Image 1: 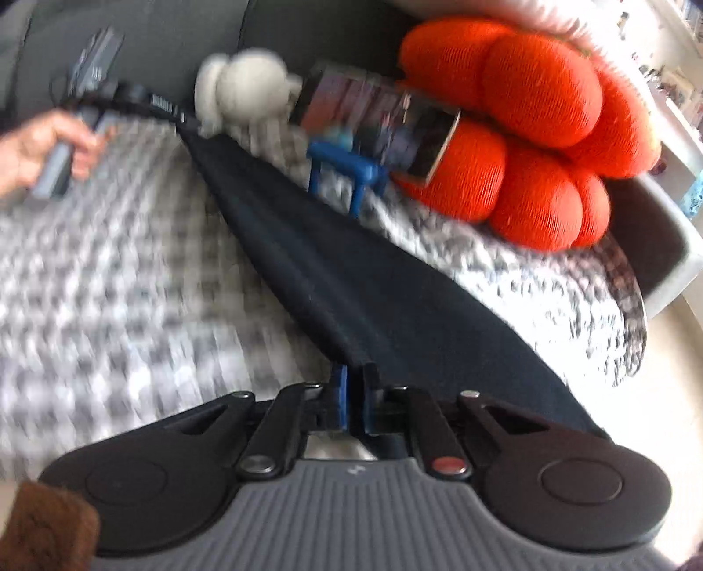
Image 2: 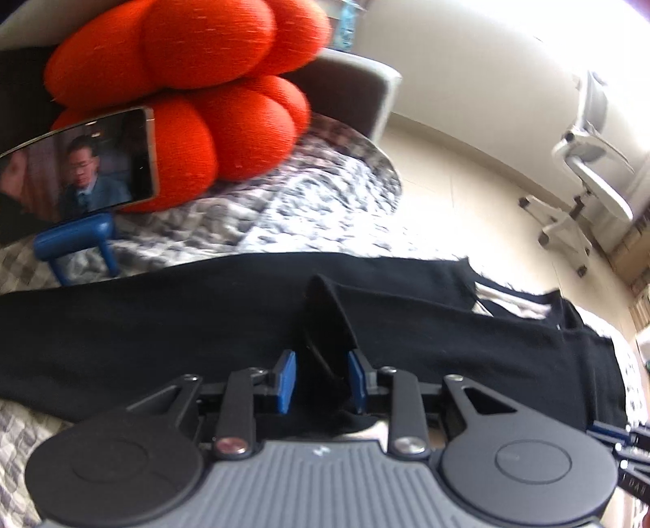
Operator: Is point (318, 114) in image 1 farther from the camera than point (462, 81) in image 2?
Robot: No
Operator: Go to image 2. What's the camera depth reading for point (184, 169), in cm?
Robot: 23.9
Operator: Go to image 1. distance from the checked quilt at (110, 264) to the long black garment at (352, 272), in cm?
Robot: 21.3
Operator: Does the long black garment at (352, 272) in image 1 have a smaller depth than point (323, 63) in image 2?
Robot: Yes
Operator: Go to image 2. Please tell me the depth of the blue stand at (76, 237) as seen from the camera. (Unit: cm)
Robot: 17.3
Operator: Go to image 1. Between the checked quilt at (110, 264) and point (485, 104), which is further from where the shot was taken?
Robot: point (485, 104)
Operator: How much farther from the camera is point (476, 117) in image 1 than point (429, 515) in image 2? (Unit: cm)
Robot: 26.5
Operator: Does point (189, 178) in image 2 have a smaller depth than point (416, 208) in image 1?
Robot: Yes
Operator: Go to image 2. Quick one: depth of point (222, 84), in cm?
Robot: 27.5
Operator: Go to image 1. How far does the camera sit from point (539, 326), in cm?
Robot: 26.5
